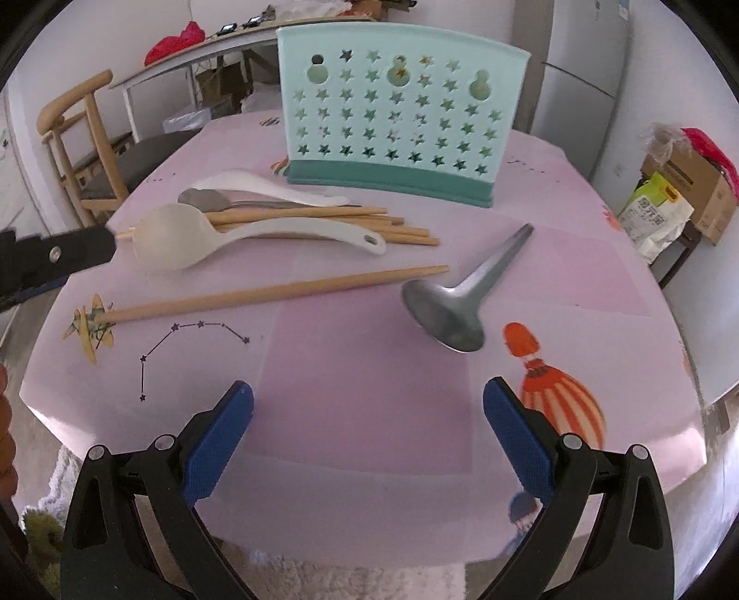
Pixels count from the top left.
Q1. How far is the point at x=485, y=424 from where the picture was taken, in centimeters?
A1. 11.1cm

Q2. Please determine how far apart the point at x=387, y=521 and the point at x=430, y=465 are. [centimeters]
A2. 2.9cm

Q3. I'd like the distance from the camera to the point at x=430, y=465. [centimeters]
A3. 10.0cm

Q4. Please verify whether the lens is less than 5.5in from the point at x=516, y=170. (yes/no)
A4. no

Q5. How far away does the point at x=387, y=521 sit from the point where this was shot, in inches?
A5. 3.4in

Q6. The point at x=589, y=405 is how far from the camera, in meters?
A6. 0.112m

